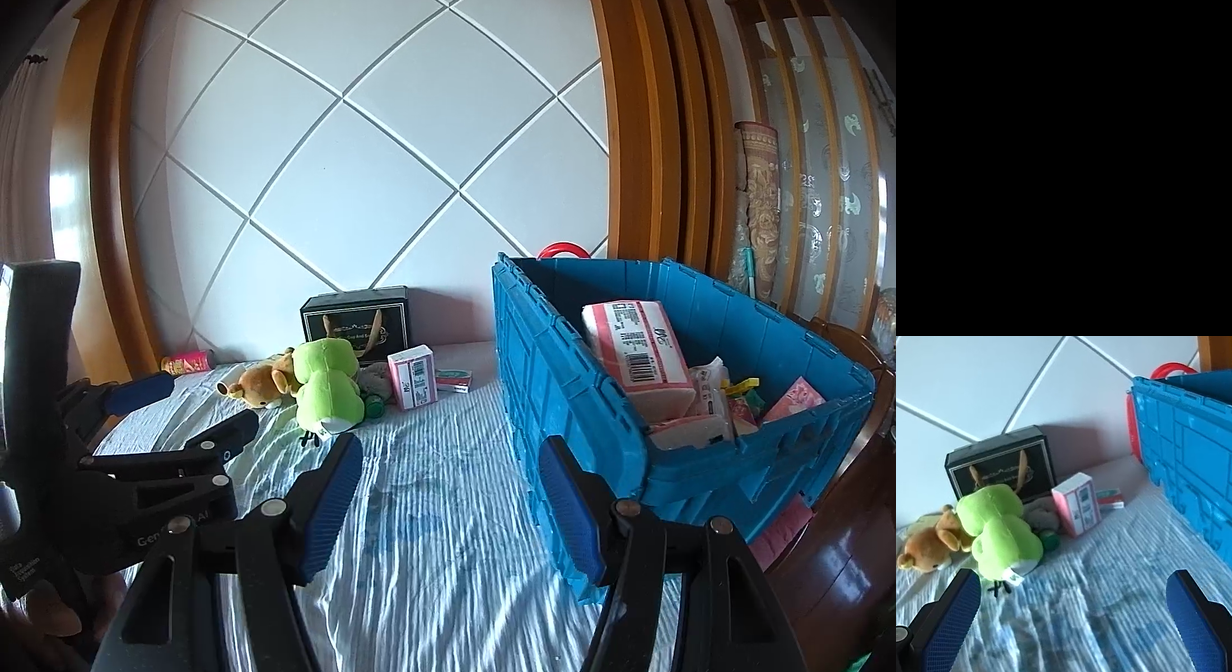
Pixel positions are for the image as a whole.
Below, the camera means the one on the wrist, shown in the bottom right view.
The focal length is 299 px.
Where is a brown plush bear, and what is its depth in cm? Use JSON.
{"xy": [931, 542], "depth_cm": 59.1}
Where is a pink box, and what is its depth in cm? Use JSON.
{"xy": [1077, 503], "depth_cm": 63.8}
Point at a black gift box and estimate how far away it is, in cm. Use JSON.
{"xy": [1003, 464], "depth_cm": 76.0}
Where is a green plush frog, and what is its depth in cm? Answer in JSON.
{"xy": [997, 534], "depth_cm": 55.1}
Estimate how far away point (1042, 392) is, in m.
0.84
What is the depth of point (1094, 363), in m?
0.85
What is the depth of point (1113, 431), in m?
0.96
